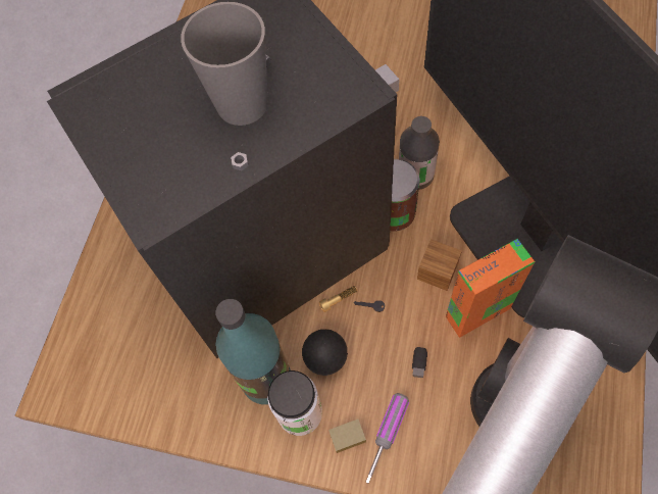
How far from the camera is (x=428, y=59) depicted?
3.621 feet

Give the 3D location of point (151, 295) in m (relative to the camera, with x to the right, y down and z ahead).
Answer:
(-0.281, 0.077, 1.112)

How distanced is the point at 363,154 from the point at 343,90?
0.09 m

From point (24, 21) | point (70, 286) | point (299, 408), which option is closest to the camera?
point (299, 408)

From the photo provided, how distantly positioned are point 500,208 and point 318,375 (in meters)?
0.39

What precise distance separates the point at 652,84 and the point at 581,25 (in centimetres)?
10.2

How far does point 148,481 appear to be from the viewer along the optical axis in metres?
1.61

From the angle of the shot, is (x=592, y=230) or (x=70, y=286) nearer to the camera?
(x=592, y=230)

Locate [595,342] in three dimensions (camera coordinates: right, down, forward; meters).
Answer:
(0.223, 0.080, 0.589)

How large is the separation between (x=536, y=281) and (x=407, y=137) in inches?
11.63

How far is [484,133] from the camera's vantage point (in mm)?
1052

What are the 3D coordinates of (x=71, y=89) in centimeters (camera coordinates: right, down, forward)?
(-29.2, -17.9, 79.0)

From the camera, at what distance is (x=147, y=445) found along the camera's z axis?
101.6cm

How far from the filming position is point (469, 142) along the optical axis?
1196 millimetres

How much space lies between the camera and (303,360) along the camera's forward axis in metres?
1.02

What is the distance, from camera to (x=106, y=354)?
107.5 centimetres

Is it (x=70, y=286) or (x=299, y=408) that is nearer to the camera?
(x=299, y=408)

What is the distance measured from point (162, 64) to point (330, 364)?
465 mm

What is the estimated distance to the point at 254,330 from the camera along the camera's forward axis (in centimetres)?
83.3

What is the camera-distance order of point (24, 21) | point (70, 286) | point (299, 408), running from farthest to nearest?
point (24, 21) → point (70, 286) → point (299, 408)

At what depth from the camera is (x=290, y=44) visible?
0.80 m

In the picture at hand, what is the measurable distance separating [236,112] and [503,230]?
54.8 cm

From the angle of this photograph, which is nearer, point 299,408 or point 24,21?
point 299,408
